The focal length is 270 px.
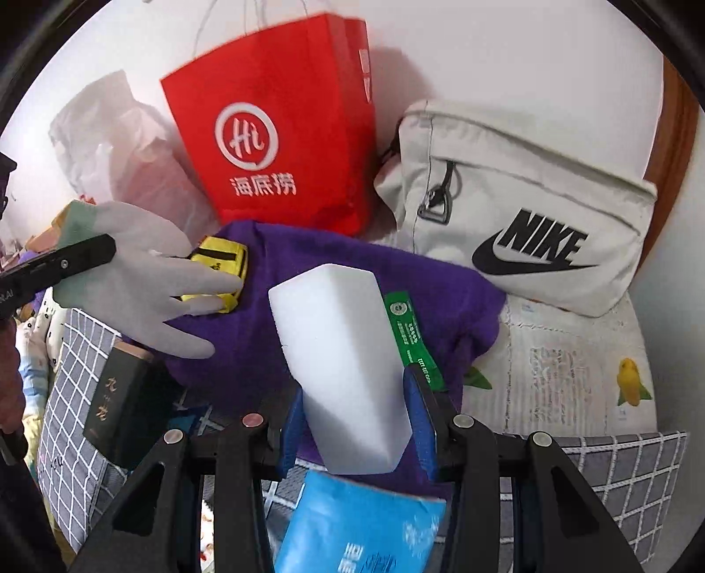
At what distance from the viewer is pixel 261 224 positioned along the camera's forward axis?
1.081ft

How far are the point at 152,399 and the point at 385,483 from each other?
0.220 m

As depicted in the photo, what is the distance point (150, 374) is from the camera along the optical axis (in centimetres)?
19.2

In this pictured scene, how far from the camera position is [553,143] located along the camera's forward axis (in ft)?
0.585

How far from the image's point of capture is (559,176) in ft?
0.611

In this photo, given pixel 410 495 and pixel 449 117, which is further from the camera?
pixel 449 117

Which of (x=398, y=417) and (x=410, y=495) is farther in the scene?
(x=410, y=495)

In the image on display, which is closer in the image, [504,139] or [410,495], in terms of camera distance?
[410,495]

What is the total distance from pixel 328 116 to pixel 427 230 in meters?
0.148

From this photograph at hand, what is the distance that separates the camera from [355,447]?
87mm

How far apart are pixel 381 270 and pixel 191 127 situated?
11.59 inches

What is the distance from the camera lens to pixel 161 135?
30.4cm

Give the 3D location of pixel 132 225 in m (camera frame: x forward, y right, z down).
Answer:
(0.131, -0.152, -0.050)

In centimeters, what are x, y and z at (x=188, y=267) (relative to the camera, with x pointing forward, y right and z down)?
(17.1, -12.5, -2.4)

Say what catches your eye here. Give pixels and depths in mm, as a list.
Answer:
- grey work glove (146, 273): 142 mm
- pale Nike bag (528, 211): 204 mm
- blue packet (361, 524): 114 mm
- white foam block (348, 362): 89 mm

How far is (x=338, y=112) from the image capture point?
205 mm

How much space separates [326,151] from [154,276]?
194 mm

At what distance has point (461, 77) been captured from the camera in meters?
0.239
